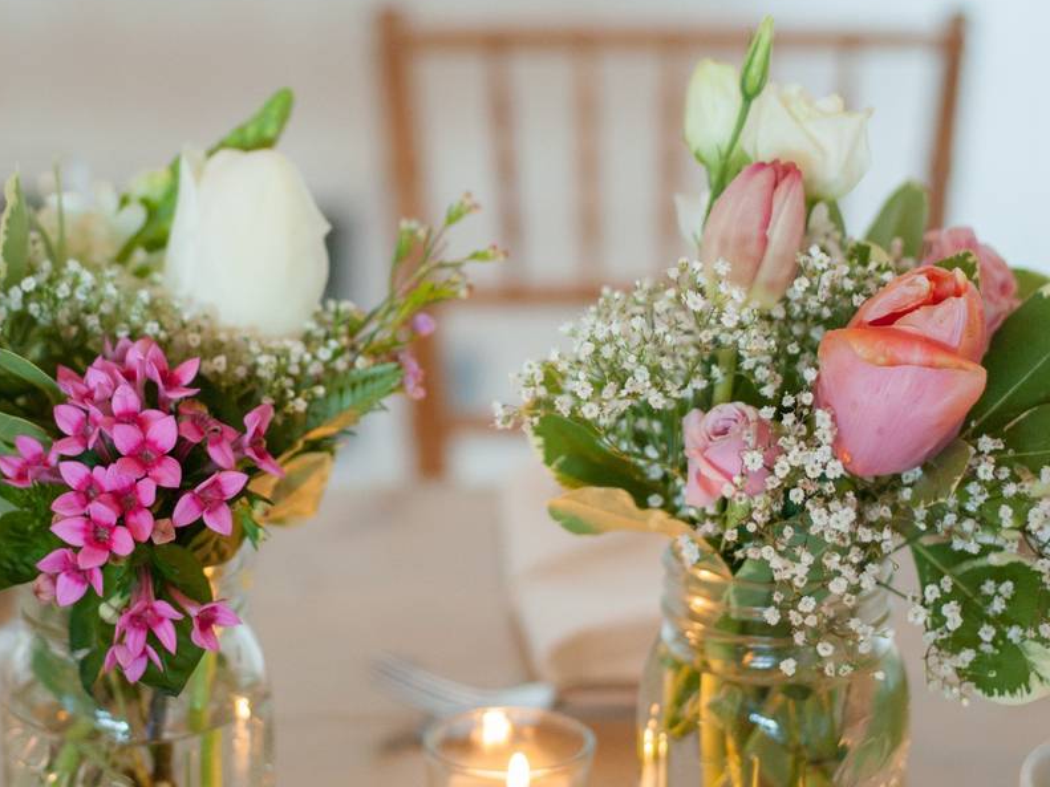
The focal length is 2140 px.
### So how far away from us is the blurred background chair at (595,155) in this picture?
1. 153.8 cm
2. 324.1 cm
1.

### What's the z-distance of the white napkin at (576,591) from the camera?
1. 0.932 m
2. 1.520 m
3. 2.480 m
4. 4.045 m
1.

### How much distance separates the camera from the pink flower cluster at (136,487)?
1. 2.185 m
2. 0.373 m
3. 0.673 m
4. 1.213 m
3.

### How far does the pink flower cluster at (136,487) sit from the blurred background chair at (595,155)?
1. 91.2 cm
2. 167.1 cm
1.

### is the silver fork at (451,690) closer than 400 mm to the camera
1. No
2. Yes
1.

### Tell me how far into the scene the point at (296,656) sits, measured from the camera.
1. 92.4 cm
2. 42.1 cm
1.

